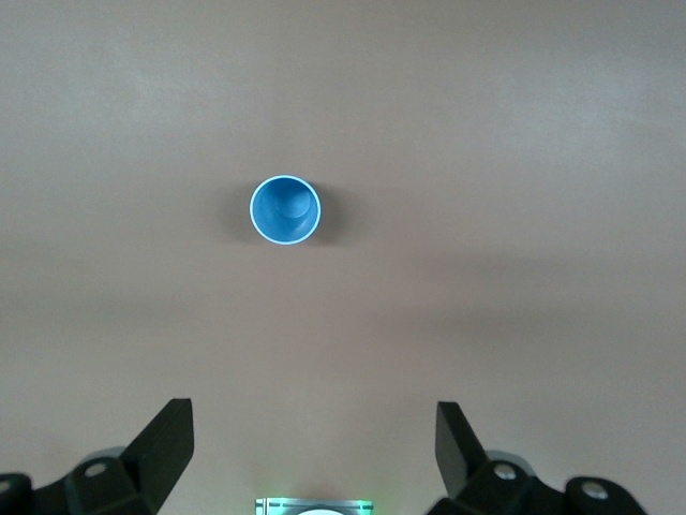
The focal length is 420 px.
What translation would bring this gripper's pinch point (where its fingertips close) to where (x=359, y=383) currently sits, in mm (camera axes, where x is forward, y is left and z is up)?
(476, -32, -132)

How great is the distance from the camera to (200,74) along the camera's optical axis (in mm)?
528

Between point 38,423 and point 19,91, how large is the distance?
489 mm

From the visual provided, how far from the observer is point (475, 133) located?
55.4cm

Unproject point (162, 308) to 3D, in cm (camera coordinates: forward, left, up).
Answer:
(60.2, 26.7, -7.2)

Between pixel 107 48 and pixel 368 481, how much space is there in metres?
0.737

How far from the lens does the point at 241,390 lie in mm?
638

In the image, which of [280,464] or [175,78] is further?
[280,464]

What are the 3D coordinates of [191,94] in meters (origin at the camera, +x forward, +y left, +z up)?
(0.533, 0.200, 0.212)

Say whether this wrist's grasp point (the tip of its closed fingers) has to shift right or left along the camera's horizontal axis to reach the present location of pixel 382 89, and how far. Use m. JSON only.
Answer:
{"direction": "right", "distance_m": 0.058}

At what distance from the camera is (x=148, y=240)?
22.76 inches

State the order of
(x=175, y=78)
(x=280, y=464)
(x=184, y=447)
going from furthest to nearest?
(x=280, y=464) → (x=175, y=78) → (x=184, y=447)

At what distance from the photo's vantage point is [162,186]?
0.561 m

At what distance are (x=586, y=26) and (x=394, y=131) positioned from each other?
27.6 cm

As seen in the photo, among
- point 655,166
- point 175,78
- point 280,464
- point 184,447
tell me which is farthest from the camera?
point 280,464

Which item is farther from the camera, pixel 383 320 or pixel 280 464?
pixel 280 464

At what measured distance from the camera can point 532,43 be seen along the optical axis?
529mm

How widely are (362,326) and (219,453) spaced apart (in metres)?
0.316

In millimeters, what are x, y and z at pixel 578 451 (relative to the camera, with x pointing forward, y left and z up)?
(680, -385, -318)

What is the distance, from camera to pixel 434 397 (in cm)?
64.9

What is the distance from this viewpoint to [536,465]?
0.685 metres

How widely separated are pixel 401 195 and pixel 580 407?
0.451 metres

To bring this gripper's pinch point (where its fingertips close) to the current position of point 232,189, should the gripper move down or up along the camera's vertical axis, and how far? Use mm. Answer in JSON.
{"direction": "up", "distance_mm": 155}

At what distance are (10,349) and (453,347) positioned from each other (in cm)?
66.4

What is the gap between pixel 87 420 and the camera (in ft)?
2.110

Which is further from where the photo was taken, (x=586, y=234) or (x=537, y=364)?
(x=537, y=364)

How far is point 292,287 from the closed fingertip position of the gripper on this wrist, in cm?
44.2
